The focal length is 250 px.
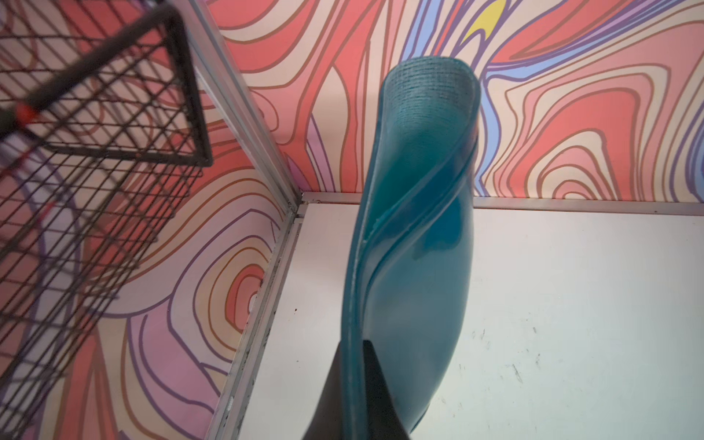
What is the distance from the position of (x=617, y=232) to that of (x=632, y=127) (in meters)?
0.13

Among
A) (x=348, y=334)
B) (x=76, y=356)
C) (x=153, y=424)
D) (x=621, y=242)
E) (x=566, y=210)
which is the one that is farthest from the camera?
(x=566, y=210)

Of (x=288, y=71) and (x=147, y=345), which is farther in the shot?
(x=288, y=71)

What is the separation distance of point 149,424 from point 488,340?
38.2 cm

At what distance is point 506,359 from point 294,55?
1.358 feet

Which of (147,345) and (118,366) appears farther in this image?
(147,345)

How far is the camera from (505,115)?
1.022 feet

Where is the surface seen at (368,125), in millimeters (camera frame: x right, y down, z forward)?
(22, -122, 355)

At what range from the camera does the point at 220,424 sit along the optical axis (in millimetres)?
309

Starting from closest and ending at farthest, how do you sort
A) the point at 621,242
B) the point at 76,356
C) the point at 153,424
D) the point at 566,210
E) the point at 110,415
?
1. the point at 76,356
2. the point at 110,415
3. the point at 153,424
4. the point at 621,242
5. the point at 566,210

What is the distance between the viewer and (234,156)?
357mm

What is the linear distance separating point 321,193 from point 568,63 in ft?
1.24

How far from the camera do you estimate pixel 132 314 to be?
0.24 meters

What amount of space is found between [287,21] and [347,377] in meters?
0.32

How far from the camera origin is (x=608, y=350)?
0.27m

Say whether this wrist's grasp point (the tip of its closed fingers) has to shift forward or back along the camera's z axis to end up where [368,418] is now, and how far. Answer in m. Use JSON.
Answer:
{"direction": "back", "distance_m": 0.036}

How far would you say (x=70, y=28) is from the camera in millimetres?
184

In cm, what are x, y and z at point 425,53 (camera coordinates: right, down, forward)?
(8.0, -16.9, 27.4)

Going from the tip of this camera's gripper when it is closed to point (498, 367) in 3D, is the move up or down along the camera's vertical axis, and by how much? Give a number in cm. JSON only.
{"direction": "down", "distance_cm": 10.9}

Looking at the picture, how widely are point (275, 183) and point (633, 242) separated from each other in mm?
528

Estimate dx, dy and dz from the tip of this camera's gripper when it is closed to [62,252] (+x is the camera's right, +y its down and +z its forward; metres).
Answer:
(-0.209, -0.026, 0.081)

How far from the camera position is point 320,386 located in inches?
11.68

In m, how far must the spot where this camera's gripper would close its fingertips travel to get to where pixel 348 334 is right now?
0.03

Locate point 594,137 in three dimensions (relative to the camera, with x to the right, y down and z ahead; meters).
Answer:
(0.307, -0.094, 0.313)

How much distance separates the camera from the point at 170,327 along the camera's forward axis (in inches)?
10.84

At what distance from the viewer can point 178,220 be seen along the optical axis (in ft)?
0.91

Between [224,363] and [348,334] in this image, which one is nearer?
[348,334]
